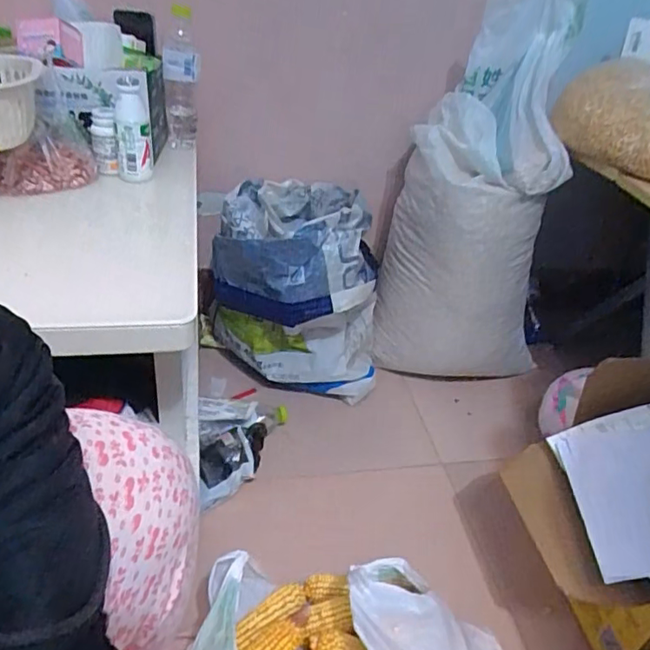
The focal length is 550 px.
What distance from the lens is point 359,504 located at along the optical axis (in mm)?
989

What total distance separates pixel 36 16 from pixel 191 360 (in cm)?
63.3

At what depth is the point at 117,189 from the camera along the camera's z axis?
2.962 ft

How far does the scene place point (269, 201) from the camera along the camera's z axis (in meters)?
1.179

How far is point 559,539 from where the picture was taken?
2.424ft

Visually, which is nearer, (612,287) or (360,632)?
(360,632)

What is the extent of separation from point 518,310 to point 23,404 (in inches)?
40.58

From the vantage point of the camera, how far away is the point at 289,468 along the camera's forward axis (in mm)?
1021

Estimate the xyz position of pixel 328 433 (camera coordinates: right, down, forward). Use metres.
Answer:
(0.008, 0.216, 1.109)

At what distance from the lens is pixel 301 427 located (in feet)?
3.632

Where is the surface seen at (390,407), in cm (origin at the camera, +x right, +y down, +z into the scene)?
(13.9, 17.4, 117.3)

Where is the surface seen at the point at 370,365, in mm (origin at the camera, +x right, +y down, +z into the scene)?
(99, 87, 1199)

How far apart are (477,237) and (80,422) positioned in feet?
2.625

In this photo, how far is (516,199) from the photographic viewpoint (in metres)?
0.966

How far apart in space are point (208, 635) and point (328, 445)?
1.774 feet

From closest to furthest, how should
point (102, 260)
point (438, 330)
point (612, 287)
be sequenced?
1. point (102, 260)
2. point (438, 330)
3. point (612, 287)

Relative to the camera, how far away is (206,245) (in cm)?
125.8

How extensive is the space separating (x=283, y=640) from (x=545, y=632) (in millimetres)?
432

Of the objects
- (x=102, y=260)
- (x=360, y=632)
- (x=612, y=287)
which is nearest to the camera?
(x=360, y=632)

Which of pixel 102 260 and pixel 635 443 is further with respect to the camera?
pixel 102 260

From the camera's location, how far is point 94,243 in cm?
84.4

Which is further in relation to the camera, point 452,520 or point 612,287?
point 612,287

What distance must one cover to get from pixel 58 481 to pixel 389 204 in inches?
42.96
